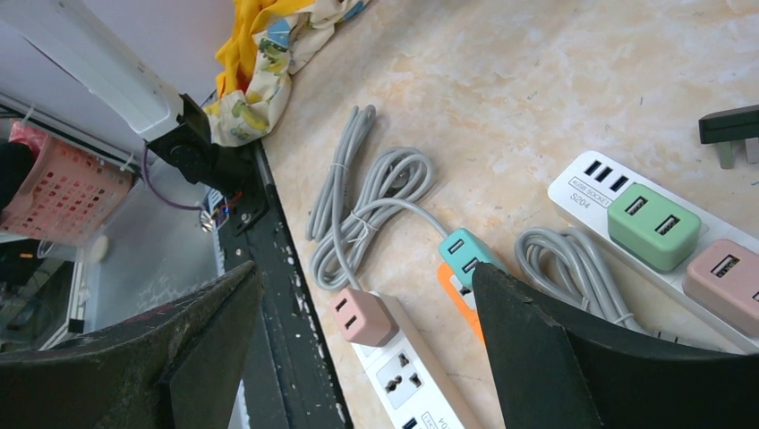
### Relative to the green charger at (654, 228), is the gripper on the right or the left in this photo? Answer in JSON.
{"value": "left"}

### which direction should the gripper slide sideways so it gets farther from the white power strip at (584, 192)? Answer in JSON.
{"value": "left"}

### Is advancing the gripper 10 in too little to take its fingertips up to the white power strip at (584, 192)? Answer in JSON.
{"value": false}

